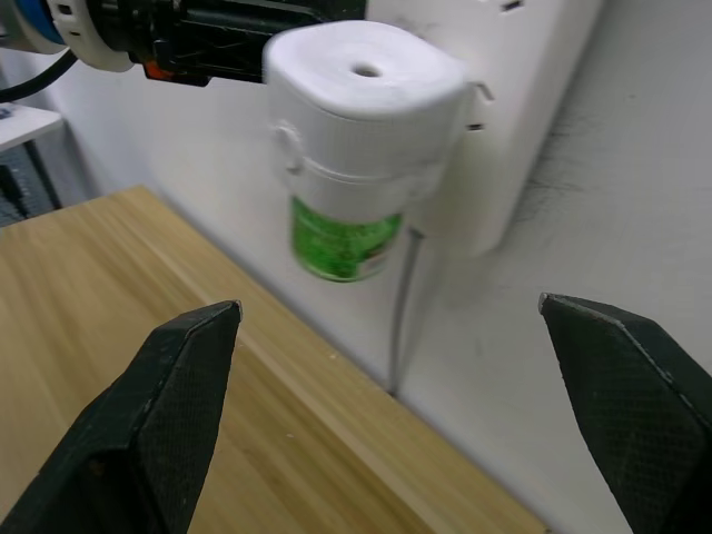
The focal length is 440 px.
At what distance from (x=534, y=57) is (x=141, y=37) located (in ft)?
0.502

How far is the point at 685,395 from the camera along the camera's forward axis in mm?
61

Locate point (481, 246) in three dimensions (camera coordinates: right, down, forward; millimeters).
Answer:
(63, -11, 215)

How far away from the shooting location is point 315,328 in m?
0.410

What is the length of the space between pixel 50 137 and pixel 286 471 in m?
0.915

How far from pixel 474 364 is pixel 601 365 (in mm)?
205

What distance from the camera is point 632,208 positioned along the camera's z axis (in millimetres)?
168

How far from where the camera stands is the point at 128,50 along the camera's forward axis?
0.183 metres

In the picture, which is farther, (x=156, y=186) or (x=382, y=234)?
(x=156, y=186)

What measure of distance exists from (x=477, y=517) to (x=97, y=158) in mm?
817

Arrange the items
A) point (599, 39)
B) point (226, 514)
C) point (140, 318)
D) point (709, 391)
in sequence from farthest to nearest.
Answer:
point (140, 318) > point (226, 514) > point (599, 39) > point (709, 391)

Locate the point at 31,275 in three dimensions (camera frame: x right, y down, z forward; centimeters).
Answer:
(-31.8, 0.6, 42.4)

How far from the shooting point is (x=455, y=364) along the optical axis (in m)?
0.290

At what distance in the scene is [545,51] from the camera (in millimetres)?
143

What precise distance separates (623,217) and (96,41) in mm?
229

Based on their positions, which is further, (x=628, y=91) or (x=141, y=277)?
(x=141, y=277)

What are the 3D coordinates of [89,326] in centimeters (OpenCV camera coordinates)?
(-22.2, 4.8, 36.2)

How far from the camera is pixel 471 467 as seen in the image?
0.275m

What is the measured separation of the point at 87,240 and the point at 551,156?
1.586 ft

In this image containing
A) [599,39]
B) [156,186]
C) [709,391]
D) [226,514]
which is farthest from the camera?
[156,186]

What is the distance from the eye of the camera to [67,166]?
3.048ft

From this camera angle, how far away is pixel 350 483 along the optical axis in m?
0.262

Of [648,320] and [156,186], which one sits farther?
[156,186]
